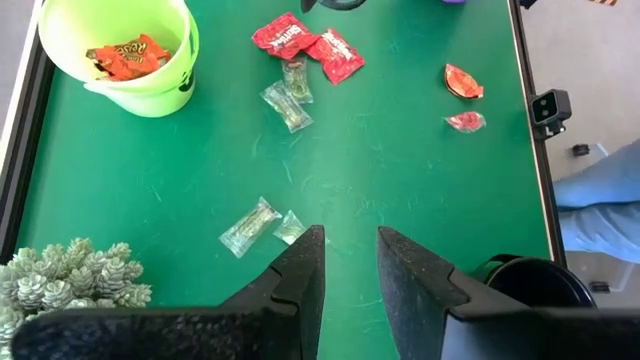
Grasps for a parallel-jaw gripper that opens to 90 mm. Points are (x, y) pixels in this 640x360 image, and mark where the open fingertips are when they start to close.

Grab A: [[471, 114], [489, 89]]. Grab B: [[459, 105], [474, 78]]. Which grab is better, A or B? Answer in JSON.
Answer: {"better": "B", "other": "slips"}

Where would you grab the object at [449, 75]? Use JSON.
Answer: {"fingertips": [[447, 100], [462, 67]]}

